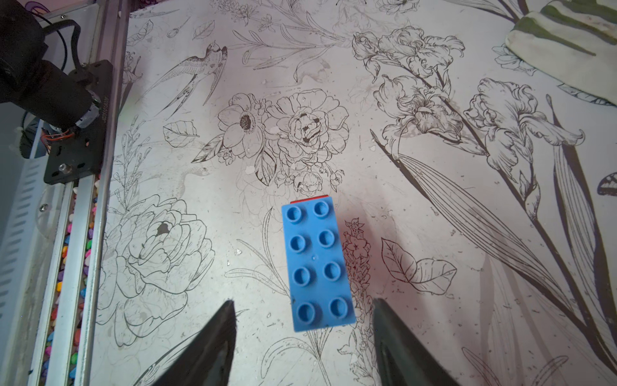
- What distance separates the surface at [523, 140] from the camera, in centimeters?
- 22.6 cm.
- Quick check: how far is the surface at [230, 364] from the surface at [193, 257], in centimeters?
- 16.4 cm.
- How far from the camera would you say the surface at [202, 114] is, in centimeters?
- 29.7 cm.
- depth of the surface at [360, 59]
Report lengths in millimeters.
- 295 mm.
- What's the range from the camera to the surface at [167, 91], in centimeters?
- 32.2 cm.
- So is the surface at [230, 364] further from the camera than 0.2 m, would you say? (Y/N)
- N.
